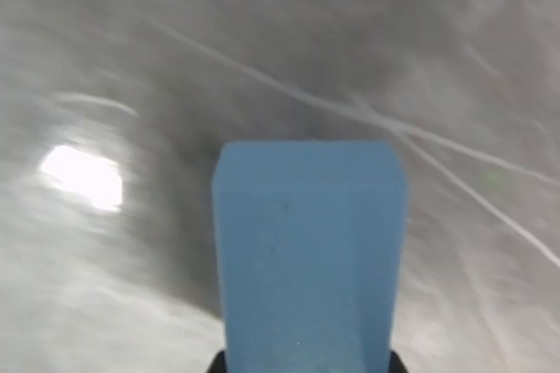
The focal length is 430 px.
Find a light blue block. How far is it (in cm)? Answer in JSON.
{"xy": [335, 324], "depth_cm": 7.3}
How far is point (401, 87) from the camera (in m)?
0.09
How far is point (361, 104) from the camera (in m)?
0.09
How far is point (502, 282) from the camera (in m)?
0.12
